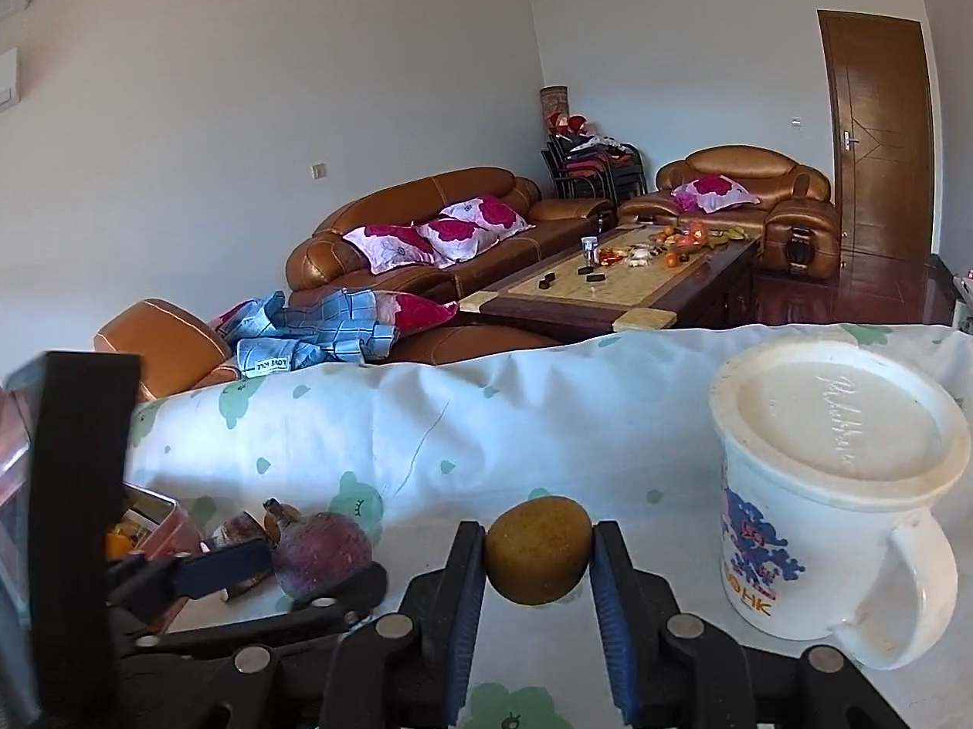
In this image, the depth of the purple fruit located at x=320, y=548 is roughly 198 millimetres.
Measured across, the small brownish-yellow fruit located at x=538, y=545 comes to 25 millimetres.
From the lens, the white mug is about 131 millimetres away.
Along the camera's viewing axis, the small brownish-yellow fruit located at x=538, y=545 is 109 millimetres out.
